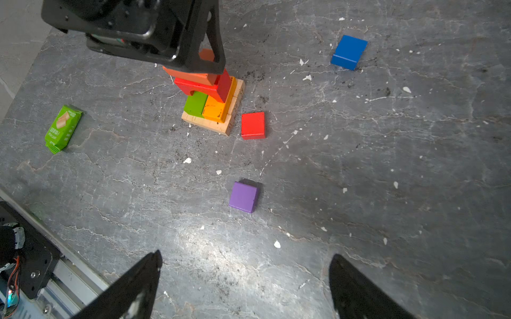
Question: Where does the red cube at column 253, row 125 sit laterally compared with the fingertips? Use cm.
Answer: 1.4 centimeters right

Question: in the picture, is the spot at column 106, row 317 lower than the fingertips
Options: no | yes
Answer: yes

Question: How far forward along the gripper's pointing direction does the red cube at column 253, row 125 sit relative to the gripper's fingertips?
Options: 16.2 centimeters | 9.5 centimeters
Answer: 16.2 centimeters

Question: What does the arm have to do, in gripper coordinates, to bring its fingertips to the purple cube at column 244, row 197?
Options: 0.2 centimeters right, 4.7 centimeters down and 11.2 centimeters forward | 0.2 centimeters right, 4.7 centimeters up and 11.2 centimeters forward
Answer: 0.2 centimeters right, 4.7 centimeters down and 11.2 centimeters forward

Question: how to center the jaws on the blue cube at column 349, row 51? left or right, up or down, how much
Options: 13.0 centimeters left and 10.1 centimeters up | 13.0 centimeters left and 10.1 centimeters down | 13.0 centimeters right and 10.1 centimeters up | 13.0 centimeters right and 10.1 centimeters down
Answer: 13.0 centimeters right and 10.1 centimeters up

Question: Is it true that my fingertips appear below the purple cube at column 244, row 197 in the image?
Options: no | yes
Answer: yes

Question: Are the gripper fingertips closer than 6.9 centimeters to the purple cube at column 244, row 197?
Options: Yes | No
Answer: No

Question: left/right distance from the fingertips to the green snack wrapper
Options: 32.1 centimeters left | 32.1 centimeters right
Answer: 32.1 centimeters left

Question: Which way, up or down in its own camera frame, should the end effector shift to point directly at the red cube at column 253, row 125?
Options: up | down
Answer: up

